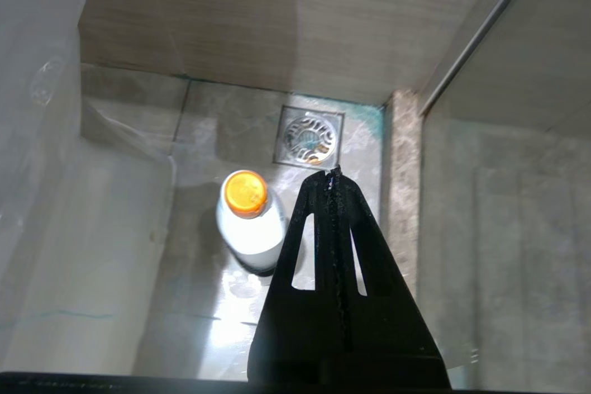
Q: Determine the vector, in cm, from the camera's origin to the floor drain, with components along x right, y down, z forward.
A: [2.8, -10.4, 57.9]
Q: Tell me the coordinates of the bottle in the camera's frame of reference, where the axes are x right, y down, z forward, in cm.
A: [-3.3, 1.5, 27.6]
